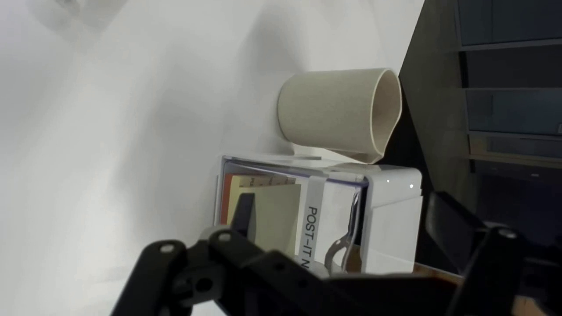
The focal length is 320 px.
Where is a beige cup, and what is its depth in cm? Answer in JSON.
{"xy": [338, 104], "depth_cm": 28.2}
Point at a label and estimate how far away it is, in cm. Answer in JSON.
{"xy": [315, 188], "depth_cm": 21.0}
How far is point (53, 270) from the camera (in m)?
0.185
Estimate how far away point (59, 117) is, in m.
0.177
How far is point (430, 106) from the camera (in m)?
3.553
